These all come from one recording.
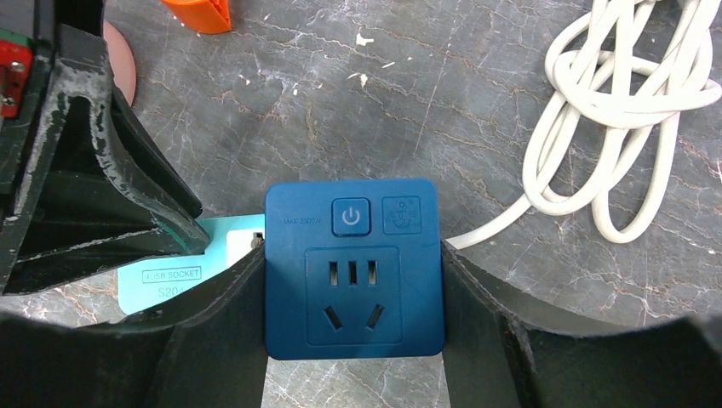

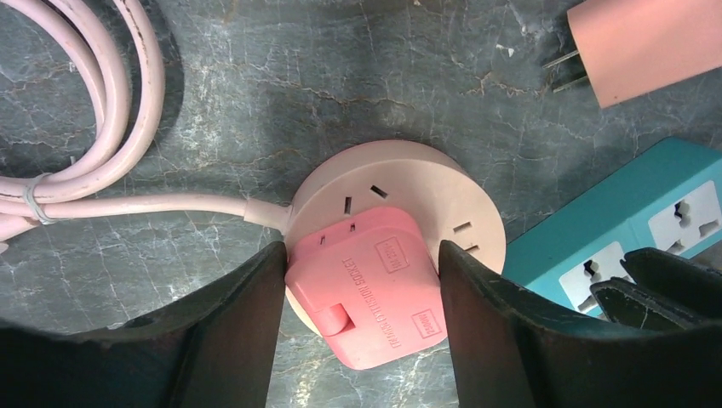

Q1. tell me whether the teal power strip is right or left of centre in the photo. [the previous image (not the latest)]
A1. left

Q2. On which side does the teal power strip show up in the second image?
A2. right

